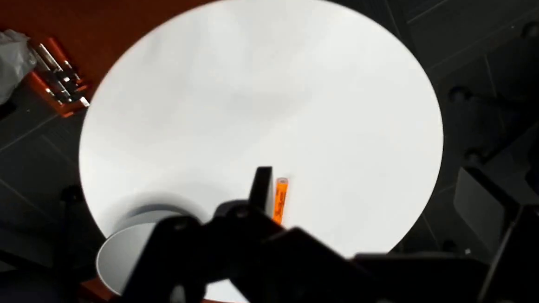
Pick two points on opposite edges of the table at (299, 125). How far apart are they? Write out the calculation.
Physical size ≈ 56.2 cm
Opposite edges: (78, 158), (438, 105)
Apparent size = √((438 − 78)² + (158 − 105)²) = 364 px
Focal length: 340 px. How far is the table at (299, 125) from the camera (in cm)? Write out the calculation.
Depth = focal length × physical size / apparent size = 340 × 56.2 / 364 = 52.5 cm
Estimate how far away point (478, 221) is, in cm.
13.9
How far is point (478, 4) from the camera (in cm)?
131.1
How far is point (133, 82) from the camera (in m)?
0.469
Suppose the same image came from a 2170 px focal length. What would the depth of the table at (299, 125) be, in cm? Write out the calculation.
Depth = focal length × physical size / apparent size = 2170 × 56.2 / 364 = 335.0 cm
